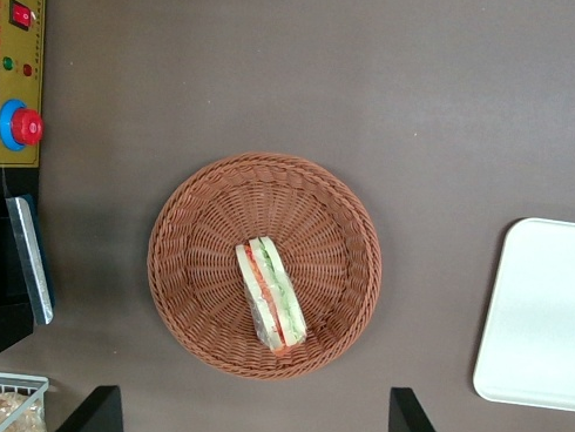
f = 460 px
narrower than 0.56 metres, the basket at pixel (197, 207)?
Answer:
Yes.
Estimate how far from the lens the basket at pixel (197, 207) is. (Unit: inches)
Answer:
23.2
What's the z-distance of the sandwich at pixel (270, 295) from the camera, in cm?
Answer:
54.4
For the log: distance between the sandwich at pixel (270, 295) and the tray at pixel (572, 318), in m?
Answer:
0.418
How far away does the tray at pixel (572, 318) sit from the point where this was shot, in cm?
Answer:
62.0
